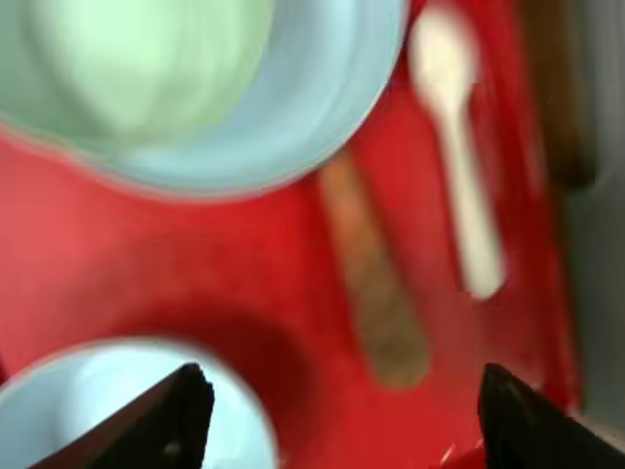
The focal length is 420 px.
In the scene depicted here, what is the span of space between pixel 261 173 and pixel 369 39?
0.271 ft

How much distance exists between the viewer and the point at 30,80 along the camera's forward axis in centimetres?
18.3

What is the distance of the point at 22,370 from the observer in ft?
0.676

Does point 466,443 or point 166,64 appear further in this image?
point 466,443

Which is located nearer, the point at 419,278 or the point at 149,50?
the point at 149,50

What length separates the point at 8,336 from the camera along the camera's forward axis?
0.203m

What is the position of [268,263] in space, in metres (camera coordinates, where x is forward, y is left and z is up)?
(0.219, 0.022, -0.015)

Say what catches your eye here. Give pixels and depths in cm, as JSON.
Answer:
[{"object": "pale blue bowl", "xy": [83, 404], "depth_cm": 20.9}, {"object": "orange-brown stick", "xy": [373, 302], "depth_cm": 21.2}]

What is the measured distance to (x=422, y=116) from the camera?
0.222 meters

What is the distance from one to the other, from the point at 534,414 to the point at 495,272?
0.588ft

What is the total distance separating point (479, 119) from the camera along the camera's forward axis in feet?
0.743

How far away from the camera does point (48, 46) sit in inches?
7.45

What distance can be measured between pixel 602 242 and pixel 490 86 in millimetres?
108

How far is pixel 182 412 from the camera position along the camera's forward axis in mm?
82

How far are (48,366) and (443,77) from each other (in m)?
0.229

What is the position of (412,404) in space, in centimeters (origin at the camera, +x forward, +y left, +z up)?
(24.0, -5.8, -9.8)

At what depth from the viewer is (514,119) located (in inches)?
8.67

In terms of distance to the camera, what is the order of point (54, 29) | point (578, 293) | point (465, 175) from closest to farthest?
point (54, 29), point (465, 175), point (578, 293)
